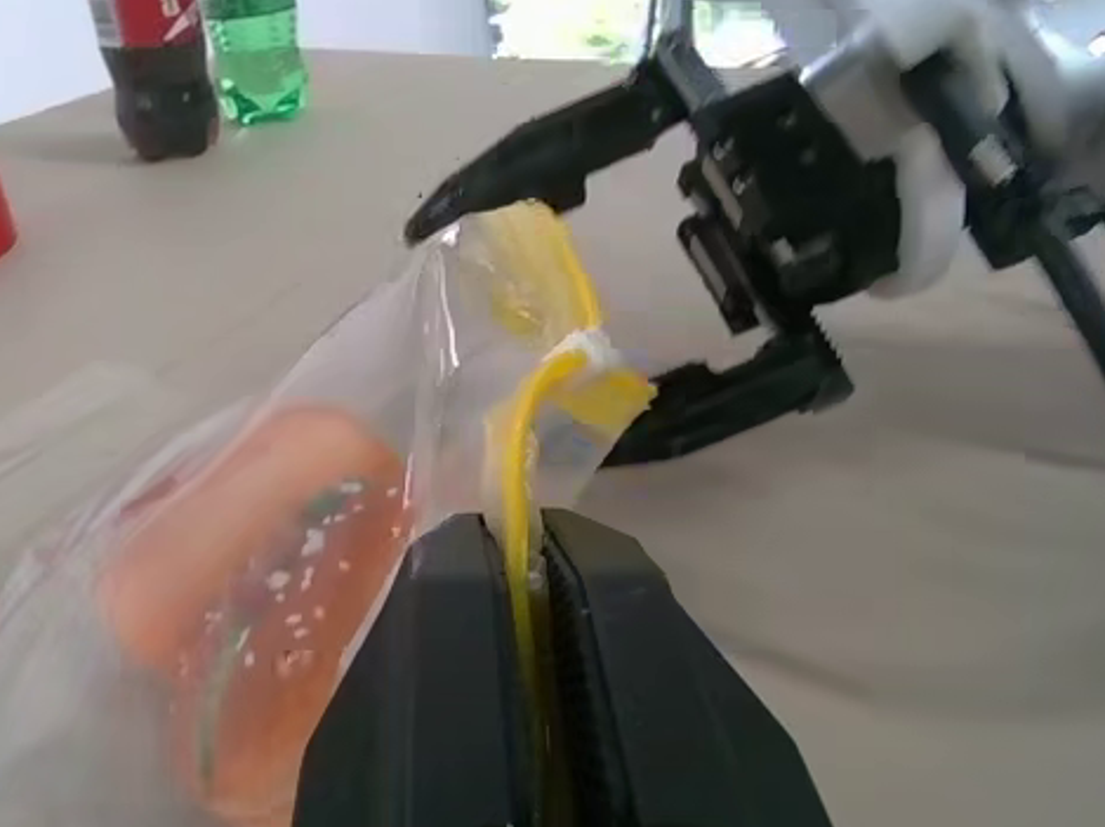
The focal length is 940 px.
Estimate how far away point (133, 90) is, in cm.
54.3
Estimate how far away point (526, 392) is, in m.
0.10
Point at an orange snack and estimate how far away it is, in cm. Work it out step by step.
Location: (246, 580)
Edge pixels: (172, 759), (318, 408)
Size in pixels = sqrt((318 - 172)^2 + (759 - 408)^2) = 380 px
Physical size ≈ 7.8 cm
Distance from the camera = focal length * physical size / size in pixels = 940 * 7.8 / 380 = 19.3 cm
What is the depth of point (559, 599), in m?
0.08
